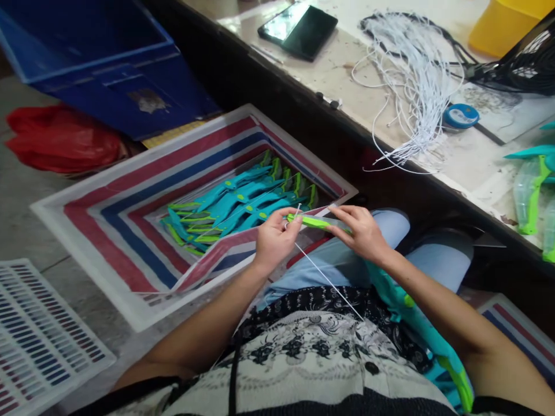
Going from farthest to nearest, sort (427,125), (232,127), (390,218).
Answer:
(232,127) > (390,218) > (427,125)

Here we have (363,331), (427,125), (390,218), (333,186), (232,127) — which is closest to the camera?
(363,331)

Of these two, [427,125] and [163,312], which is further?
[163,312]

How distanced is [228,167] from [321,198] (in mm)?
512

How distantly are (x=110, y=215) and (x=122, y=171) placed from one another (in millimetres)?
313

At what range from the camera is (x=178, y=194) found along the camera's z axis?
1.065m

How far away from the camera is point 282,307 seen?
0.346 meters

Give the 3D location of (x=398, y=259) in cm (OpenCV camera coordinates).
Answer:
(19.1, 10.9, 25.5)

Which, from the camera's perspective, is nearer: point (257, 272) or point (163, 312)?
point (257, 272)

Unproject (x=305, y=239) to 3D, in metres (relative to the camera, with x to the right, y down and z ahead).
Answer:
(0.155, 0.222, 0.975)

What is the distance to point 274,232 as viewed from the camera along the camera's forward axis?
0.931 ft

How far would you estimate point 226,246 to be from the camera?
0.786 metres

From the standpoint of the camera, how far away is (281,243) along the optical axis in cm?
27.7

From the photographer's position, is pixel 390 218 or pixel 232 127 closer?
pixel 390 218

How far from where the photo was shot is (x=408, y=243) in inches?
17.73

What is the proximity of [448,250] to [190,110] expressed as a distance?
1098 millimetres

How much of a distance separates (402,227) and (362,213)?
0.170 meters

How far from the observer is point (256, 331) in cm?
30.9

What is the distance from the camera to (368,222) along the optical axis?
0.276m

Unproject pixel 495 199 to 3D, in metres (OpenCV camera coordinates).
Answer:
(0.386, -0.021, 0.242)

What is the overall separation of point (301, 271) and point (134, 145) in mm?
983

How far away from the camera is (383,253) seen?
257mm

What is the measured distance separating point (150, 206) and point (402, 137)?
43.93 inches
